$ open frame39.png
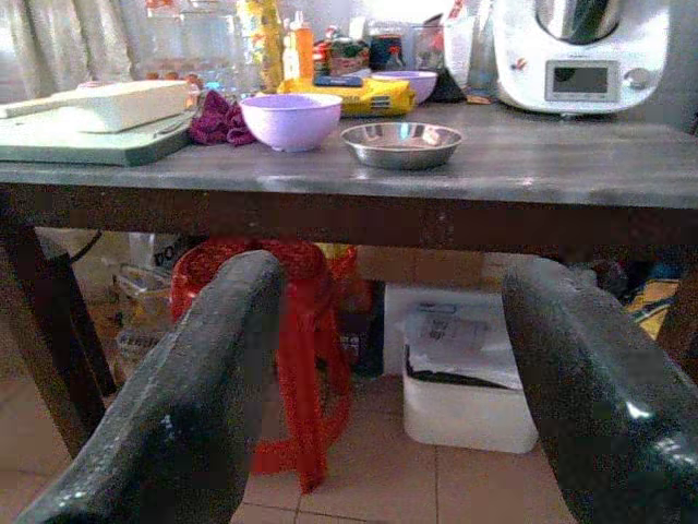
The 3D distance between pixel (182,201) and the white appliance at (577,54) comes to 72.2 centimetres.
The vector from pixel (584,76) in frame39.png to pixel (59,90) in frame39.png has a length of 125.7 centimetres.
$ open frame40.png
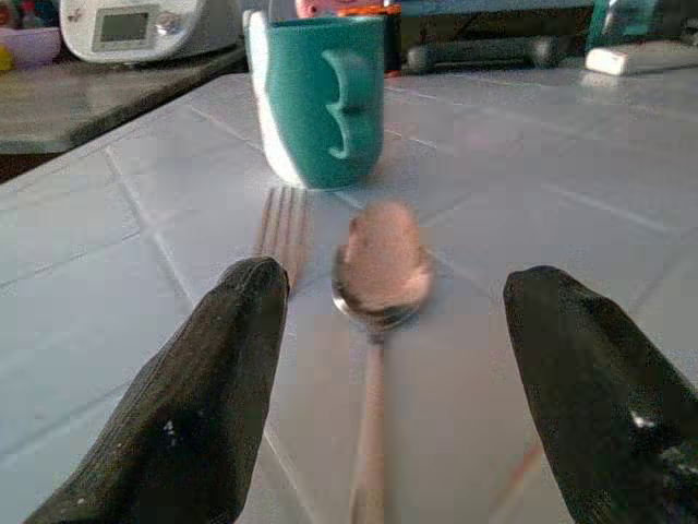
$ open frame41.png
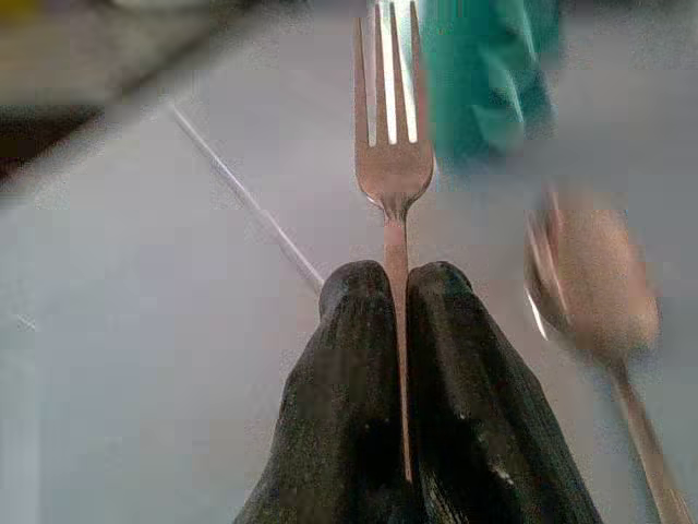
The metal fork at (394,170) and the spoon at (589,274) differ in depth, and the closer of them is the metal fork.
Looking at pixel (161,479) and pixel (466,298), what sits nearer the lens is pixel (466,298).
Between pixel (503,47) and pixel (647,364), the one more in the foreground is pixel (647,364).
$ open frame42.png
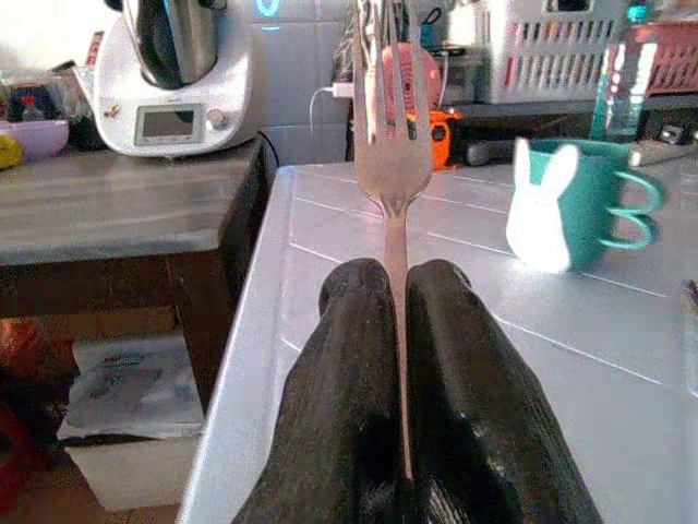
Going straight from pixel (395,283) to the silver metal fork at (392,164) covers 3.9 centimetres.
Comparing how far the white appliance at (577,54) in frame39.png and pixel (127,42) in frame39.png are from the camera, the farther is pixel (127,42) in frame39.png.
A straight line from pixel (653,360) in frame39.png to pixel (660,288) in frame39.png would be 93.0 centimetres long.
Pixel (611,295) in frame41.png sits 14.2 centimetres from the camera.
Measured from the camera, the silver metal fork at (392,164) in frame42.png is 12.9 centimetres away.
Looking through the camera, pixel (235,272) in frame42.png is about 54.4 centimetres away.
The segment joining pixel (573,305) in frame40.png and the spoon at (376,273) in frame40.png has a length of 10.7 centimetres.
